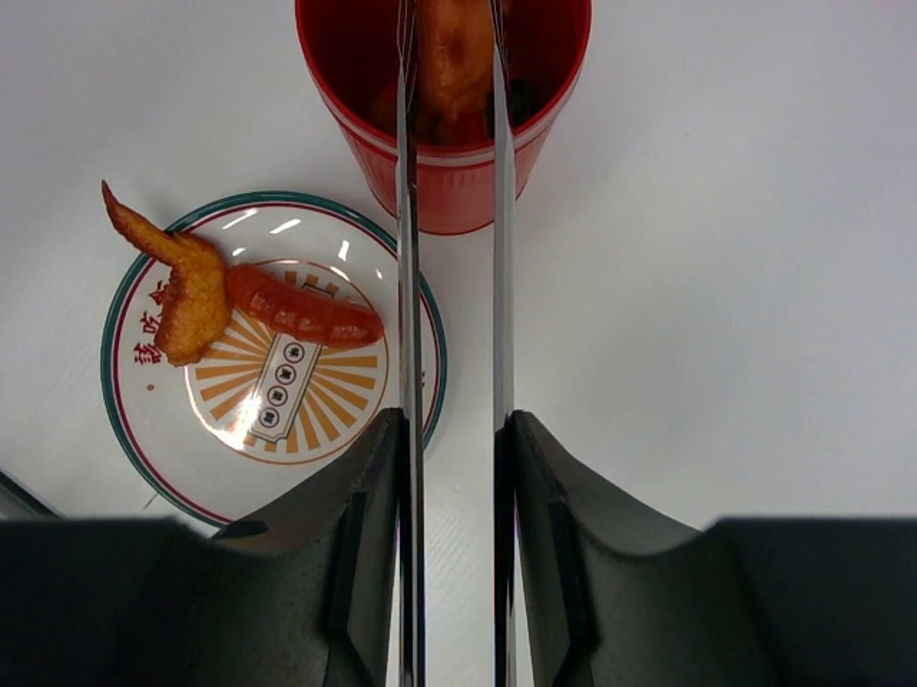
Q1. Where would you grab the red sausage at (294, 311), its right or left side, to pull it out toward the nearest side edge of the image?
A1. left

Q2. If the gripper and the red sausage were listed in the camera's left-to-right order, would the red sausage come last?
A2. no

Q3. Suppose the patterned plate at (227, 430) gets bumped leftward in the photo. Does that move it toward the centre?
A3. no

